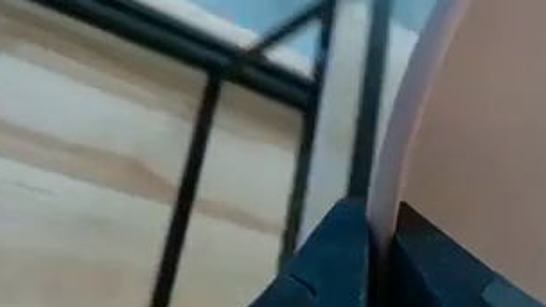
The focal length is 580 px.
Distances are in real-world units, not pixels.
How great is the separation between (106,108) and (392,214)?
0.302m

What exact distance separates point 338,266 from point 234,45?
34.4 cm

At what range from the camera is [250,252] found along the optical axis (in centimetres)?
39.7

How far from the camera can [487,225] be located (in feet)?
0.384

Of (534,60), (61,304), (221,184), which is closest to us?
(534,60)

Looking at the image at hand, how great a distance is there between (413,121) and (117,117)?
0.992 feet

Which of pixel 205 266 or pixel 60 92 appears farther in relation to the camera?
pixel 205 266

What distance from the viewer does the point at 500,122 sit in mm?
112

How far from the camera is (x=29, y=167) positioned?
0.337 meters

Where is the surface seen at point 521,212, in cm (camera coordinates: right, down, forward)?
(5.3, 1.3, 11.9)

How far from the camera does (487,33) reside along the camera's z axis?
0.105 m

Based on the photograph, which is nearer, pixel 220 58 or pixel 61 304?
pixel 61 304

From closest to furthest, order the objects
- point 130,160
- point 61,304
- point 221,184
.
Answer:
point 61,304 → point 130,160 → point 221,184

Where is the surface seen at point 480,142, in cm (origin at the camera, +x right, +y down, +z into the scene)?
(4.1, -0.2, 11.2)

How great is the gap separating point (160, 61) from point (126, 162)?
2.83 inches

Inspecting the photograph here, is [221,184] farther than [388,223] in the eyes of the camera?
Yes

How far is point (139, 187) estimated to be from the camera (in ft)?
1.203

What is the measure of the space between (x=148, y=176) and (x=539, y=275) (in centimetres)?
28.1

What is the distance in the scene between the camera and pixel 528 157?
11.6 centimetres

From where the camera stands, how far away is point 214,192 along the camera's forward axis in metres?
0.392

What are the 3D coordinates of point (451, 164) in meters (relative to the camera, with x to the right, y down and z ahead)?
(0.035, 0.002, 0.111)

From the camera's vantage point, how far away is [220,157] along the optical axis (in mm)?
400

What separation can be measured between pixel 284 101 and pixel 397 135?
345 millimetres
